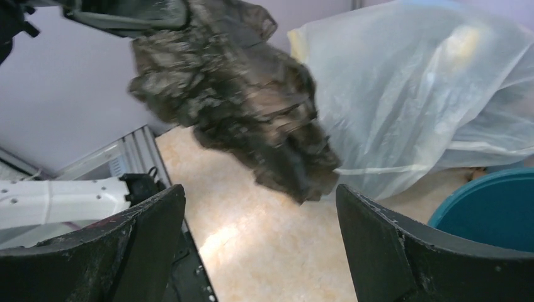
In image terms, the vertical direction the teal trash bin at [484, 214] must move to reach the dark trash bag at [221, 85] is up.
Carrying the teal trash bin at [484, 214] to the dark trash bag at [221, 85] means a horizontal move to the left in the frame.
toward the dark trash bag at [221, 85], the camera-relative depth direction for the teal trash bin at [484, 214]: closer
